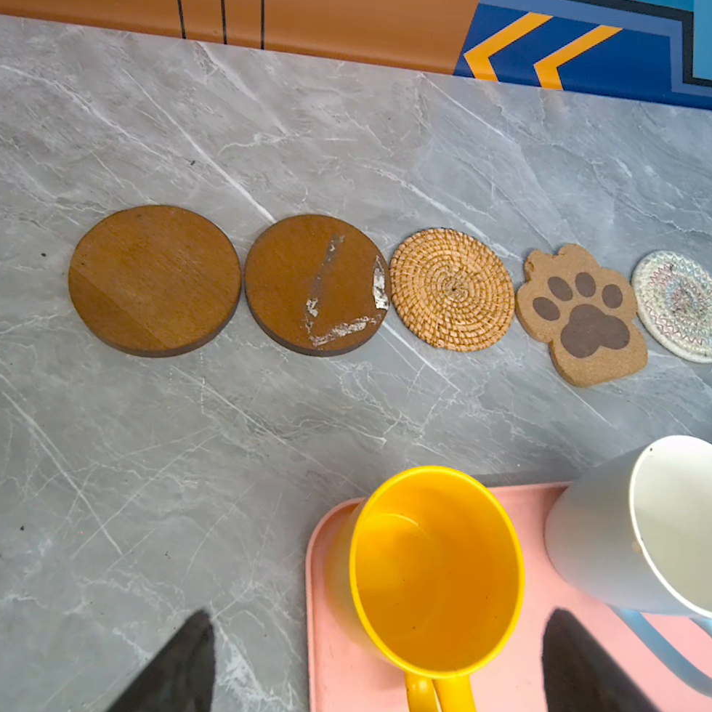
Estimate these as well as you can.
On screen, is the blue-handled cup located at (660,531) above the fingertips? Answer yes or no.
yes
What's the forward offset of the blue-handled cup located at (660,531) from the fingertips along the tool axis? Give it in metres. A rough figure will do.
approx. 0.16 meters
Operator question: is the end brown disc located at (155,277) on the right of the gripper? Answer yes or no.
no
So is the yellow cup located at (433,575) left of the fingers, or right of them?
right
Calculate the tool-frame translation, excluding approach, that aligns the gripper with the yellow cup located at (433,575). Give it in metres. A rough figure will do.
right by 0.03 meters, down by 0.15 meters
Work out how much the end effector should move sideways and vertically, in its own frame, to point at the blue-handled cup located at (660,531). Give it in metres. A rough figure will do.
right by 0.18 meters, down by 0.14 meters
